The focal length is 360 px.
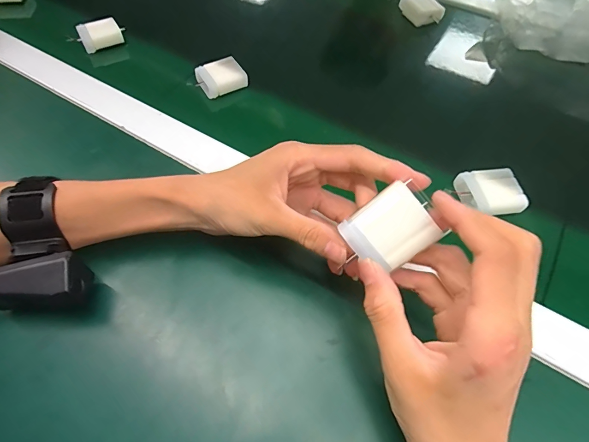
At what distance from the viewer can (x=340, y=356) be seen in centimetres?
25.8

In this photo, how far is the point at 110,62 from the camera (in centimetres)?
45.6

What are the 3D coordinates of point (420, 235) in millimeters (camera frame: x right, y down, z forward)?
(73, 9, 216)

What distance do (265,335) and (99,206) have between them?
154 millimetres

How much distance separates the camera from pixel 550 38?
1.545 ft

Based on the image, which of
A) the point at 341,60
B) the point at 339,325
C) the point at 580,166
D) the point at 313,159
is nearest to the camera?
the point at 313,159

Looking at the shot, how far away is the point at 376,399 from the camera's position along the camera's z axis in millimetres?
244

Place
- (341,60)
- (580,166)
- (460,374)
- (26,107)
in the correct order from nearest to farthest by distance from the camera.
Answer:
(460,374) → (26,107) → (341,60) → (580,166)

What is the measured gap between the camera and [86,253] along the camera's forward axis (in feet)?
0.90

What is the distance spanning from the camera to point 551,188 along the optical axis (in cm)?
123.2

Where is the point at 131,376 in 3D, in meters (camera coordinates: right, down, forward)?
(-0.115, 0.109, 0.247)

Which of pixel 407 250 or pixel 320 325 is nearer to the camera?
pixel 407 250

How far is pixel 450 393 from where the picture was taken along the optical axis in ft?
0.59

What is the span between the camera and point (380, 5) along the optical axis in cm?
89.2

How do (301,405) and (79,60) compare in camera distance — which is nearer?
(301,405)

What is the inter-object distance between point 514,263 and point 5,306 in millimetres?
324

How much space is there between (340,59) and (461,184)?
2.573 feet

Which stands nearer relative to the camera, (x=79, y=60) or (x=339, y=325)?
(x=339, y=325)

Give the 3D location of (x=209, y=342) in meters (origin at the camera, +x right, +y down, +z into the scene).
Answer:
(-0.064, 0.090, 0.266)

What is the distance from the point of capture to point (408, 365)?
0.19 m

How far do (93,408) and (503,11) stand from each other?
61.1cm

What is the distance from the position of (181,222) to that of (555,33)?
510mm

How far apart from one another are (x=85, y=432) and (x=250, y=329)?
4.85 inches
